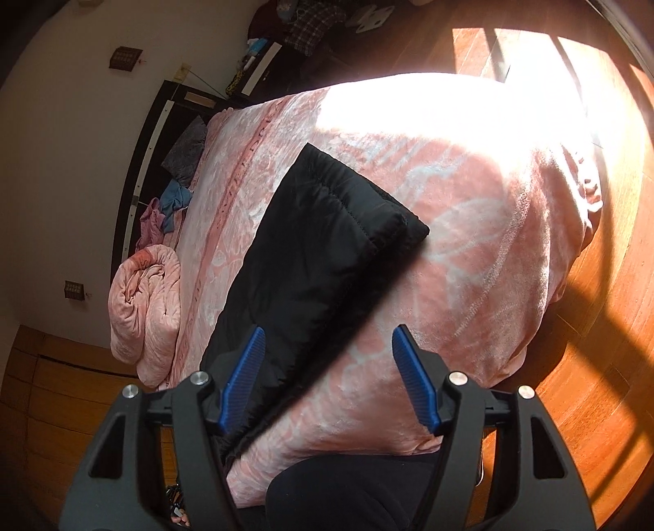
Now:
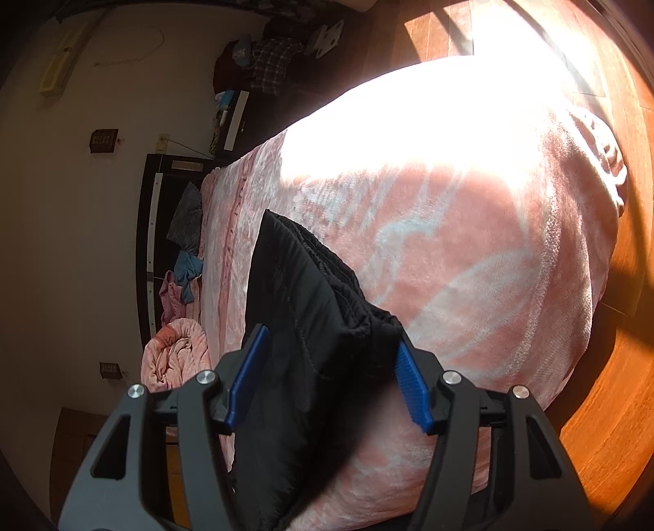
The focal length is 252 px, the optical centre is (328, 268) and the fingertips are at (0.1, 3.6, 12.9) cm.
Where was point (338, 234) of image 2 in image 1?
[374, 169]
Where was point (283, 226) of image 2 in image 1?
[327, 154]
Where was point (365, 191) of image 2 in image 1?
[403, 145]
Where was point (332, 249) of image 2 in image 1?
[368, 178]
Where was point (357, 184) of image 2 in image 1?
[397, 139]
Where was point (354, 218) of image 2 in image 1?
[391, 160]
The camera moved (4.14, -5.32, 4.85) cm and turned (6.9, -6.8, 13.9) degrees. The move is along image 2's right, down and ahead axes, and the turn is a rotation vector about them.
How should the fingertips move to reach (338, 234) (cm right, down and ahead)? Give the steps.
In image 1: (374, 169)
Lens distortion: too large to triangulate
Estimated depth ≈ 17.5 cm
Right of the camera = (x - centre x) × depth / focal length = (338 - 328) × 17.5 / 252 = 0.7 cm
Down from the camera = (y - centre y) × depth / focal length = (234 - 268) × 17.5 / 252 = -2.4 cm
Offset = (right, down, depth) - fingertips = (0.7, -2.4, 17.5) - (0.1, 3.6, 12.9) = (0.6, -6.0, 4.6) cm
Would the fingertips close on that exact spot? no
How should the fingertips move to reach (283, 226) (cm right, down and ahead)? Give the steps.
In image 1: (327, 154)
Lens distortion: small
With the camera's turn undone = (327, 154) rotated by (-6.9, 6.8, -13.9) degrees = (333, 188)
Parallax in x = 333 - 283 = 50 px
Pixels from centre = 333 - 328 = 5 px
Depth = (focal length × move right - pixels from centre × move ahead) / parallax = (252 × 4.14 - 5 × 4.85) / 50 = (1043.28 - 24.25) / 50 = 1019.03 / 50 = 20.4 cm
Right of the camera ≈ -3.8 cm
Down from the camera ≈ -3.5 cm
Offset = (right, down, depth) - fingertips = (-3.8, -3.5, 20.4) - (0.1, 3.6, 12.9) = (-3.9, -7.1, 7.5) cm
Would the fingertips close on that exact spot? no
